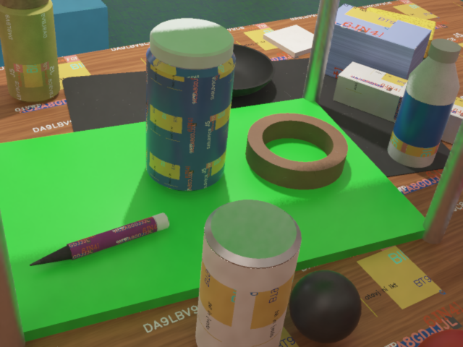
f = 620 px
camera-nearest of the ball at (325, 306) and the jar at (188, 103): the ball
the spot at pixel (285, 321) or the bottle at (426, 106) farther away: the bottle at (426, 106)
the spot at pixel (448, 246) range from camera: 60 cm
